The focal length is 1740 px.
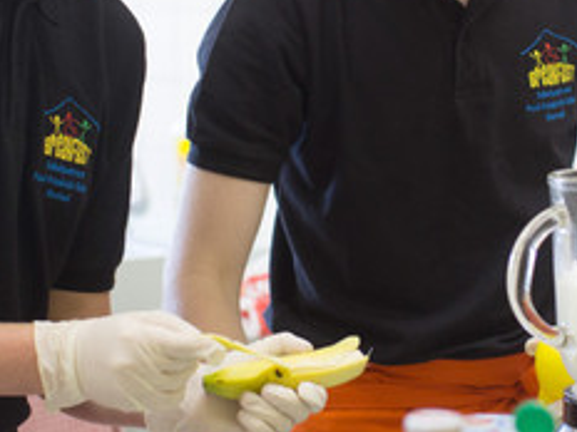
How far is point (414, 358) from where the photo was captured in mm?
2094

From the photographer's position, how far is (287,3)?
205 cm

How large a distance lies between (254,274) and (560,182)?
2019 mm

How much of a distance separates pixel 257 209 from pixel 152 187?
8.88 ft

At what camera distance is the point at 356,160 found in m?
2.07

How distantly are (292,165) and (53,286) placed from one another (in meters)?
0.32

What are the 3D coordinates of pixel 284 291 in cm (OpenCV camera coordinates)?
(0, 9, 219)

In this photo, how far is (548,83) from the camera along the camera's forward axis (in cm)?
212

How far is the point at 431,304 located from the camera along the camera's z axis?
210 cm

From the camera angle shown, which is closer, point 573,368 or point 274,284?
point 573,368

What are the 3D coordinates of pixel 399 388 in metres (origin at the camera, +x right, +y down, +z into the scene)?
(0.13, 0.21, 2.10)

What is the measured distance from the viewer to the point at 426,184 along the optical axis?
2.08 meters

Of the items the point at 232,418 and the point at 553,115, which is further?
the point at 553,115

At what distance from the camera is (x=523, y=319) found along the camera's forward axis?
1707 millimetres

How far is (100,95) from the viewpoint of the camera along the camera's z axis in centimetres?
195

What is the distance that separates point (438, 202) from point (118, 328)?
569mm

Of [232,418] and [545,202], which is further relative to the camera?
[545,202]

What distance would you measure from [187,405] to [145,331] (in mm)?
201

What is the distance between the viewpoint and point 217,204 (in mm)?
2035

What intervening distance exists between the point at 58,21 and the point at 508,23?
0.55 meters

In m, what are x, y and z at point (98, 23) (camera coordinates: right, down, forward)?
(-0.21, -0.22, 1.96)
